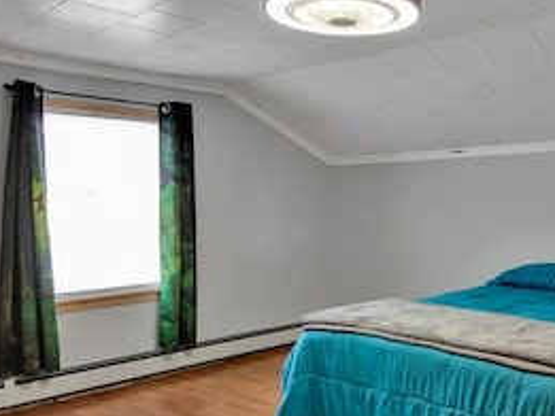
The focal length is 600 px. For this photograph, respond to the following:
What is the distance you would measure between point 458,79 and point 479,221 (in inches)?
54.8

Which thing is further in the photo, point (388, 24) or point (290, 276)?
point (290, 276)

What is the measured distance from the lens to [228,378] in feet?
15.1

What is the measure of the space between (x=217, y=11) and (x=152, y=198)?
2025 millimetres

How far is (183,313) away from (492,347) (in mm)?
3038

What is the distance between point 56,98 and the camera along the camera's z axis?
4415 mm

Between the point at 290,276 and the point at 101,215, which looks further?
the point at 290,276

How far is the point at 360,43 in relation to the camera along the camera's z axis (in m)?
3.64

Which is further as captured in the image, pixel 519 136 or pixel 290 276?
pixel 290 276

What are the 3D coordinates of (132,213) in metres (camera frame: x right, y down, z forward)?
(-1.03, 0.05, 4.80)

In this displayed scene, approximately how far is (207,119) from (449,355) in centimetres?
331

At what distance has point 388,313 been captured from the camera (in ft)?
9.51

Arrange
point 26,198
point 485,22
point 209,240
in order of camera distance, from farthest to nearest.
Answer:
point 209,240, point 26,198, point 485,22

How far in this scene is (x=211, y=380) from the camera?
457 centimetres

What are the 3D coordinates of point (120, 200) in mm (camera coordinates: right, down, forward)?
(-1100, -43, 4745)

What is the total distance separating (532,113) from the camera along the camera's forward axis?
153 inches

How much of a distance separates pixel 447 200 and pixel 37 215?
302cm

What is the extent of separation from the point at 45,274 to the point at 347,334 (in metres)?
2.27

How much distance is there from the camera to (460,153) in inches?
190

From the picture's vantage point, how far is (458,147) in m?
4.80

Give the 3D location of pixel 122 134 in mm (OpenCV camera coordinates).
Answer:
(-1088, -530, 4786)

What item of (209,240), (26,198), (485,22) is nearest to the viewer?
(485,22)

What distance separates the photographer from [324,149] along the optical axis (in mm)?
5852
